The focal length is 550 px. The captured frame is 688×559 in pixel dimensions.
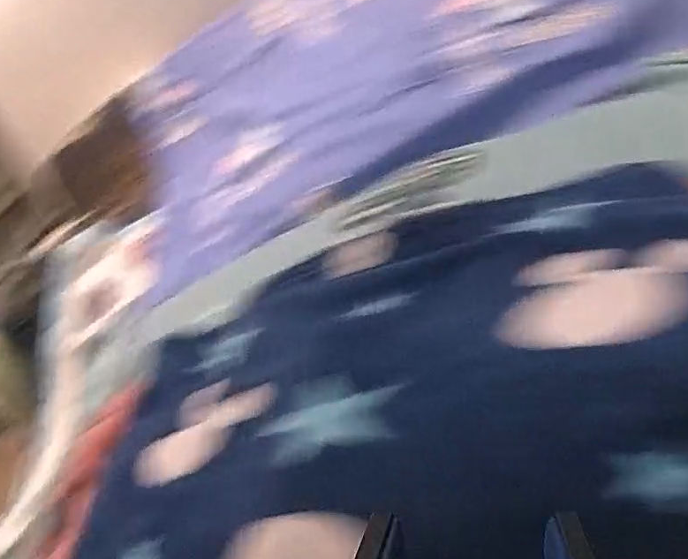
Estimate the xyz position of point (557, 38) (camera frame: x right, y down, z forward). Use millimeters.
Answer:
(311, -403, 772)

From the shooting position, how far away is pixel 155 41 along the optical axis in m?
1.417

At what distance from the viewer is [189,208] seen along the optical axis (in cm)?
124.1

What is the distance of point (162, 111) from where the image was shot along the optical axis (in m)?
1.360

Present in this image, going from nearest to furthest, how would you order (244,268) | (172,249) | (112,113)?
(244,268) → (172,249) → (112,113)

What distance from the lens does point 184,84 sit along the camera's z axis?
1.333 meters

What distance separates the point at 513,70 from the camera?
78.3cm

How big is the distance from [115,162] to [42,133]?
562 mm

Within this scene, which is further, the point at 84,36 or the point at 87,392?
the point at 84,36

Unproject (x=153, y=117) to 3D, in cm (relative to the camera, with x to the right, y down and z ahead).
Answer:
(-52.5, -44.7, 136.9)

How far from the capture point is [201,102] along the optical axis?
4.298 ft

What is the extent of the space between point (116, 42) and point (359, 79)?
0.925 m

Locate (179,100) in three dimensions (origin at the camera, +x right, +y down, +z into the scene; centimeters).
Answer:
(-44.4, -47.5, 133.9)

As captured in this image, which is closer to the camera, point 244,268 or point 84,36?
point 244,268

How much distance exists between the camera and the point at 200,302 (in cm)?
70.7

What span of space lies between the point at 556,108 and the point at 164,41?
1.164m

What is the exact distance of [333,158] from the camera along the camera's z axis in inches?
36.11

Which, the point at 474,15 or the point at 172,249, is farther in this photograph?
the point at 172,249

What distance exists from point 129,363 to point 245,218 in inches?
13.11

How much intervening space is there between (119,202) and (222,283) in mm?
923

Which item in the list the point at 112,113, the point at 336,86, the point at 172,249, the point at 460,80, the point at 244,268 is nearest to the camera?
the point at 244,268

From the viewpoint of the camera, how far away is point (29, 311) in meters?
1.224

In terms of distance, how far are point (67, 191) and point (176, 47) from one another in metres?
0.507
